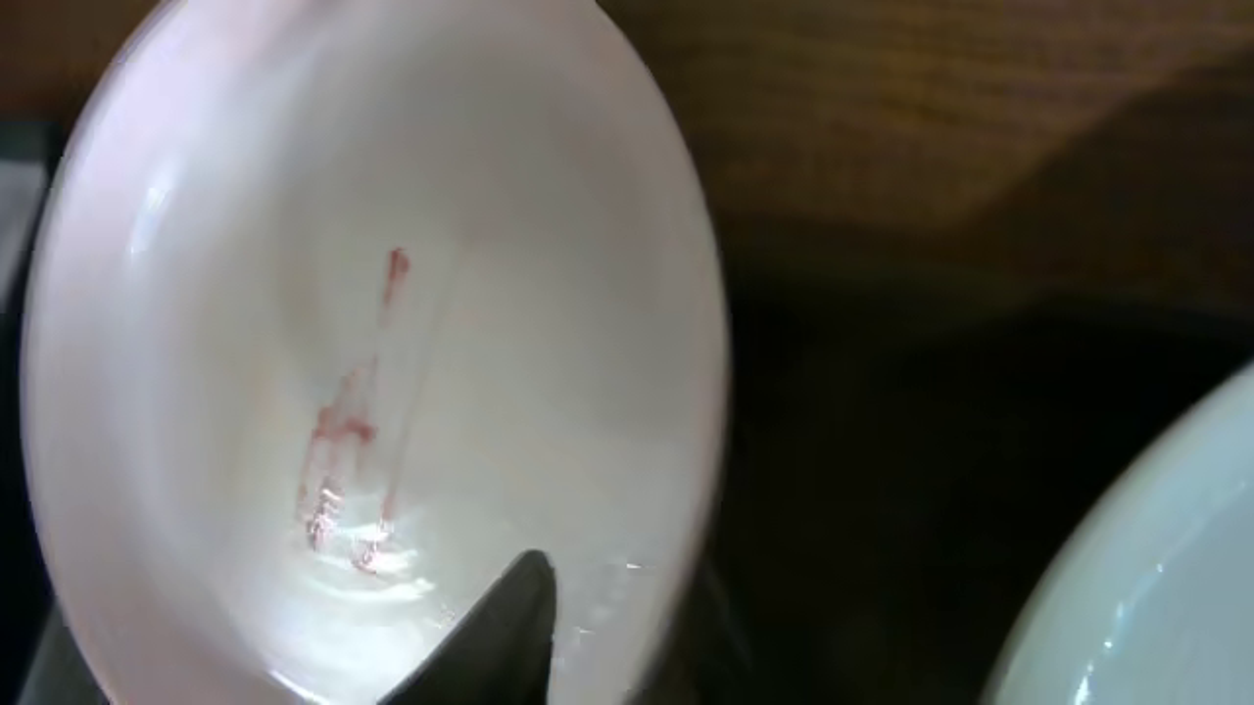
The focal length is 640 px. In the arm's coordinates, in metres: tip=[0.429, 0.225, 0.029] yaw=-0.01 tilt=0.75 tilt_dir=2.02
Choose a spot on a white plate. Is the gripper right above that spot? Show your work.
White plate: at (320, 140)
Going straight down, the gripper lands at: (686, 563)
Gap right in the picture ~ -0.081 m
Gap up in the picture ~ 0.096 m
Picture right, in the arm's axes = (cos(yaw), sin(yaw)) = (cos(-0.01), sin(-0.01)) = (1.000, -0.010)
Picture up, in the arm's axes = (-sin(yaw), cos(yaw)) = (0.010, 1.000)
Move = gap right * picture right + gap up * picture up = -0.081 * (1.000, -0.010) + 0.096 * (0.010, 1.000) = (-0.080, 0.097) m
New position = tip + move = (0.429, 0.225) + (-0.080, 0.097) = (0.349, 0.322) m
Length of the move = sqrt((-0.080)**2 + 0.097**2) = 0.126 m
Lined up (within 0.02 m)? 0.126 >= 0.02, so no
